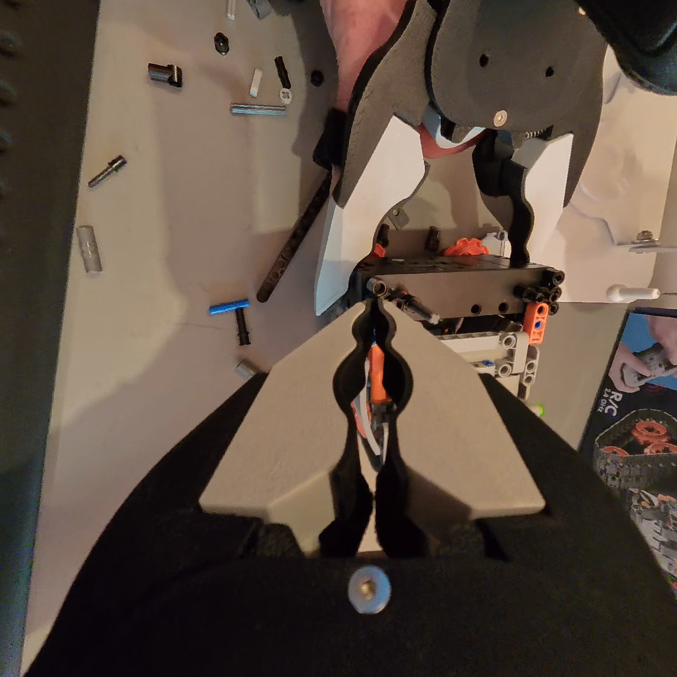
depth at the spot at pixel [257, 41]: 21.9 cm
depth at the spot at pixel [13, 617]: 23.4 cm
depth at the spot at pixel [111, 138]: 21.3 cm
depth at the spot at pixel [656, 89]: 7.5 cm
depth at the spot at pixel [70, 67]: 19.5 cm
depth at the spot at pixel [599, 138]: 26.8 cm
